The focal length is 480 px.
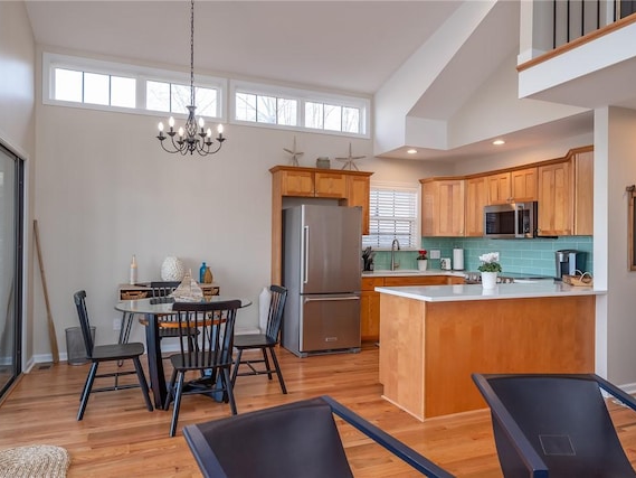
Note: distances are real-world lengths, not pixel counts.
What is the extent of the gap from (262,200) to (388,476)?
12.9 ft

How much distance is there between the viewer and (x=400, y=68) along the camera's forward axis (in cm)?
597

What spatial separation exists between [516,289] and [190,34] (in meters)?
4.11

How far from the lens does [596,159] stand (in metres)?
4.14

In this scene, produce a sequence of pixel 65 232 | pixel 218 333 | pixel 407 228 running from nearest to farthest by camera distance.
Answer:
pixel 218 333 → pixel 65 232 → pixel 407 228

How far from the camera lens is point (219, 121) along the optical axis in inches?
227

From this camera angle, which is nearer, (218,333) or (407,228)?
(218,333)

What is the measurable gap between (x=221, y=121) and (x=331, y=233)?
191 centimetres

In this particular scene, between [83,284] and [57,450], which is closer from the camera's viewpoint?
[57,450]

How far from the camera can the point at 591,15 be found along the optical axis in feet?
13.5

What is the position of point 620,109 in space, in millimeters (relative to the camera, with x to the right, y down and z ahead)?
(2583, -1106, 4055)

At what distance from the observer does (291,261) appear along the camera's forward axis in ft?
18.7

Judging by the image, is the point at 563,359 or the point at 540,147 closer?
the point at 563,359

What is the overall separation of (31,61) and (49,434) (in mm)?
3656

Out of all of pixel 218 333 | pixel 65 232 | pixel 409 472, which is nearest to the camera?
pixel 409 472

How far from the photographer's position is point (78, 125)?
5.17m

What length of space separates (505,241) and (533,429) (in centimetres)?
456

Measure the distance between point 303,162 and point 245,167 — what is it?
30.4 inches

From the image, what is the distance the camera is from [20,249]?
4464 mm

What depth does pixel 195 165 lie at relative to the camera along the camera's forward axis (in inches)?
222

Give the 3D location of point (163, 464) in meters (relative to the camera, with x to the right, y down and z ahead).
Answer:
(-0.89, 1.30, 2.76)

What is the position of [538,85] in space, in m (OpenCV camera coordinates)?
(1.64, -1.14, 3.55)

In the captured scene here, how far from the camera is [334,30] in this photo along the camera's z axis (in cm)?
518
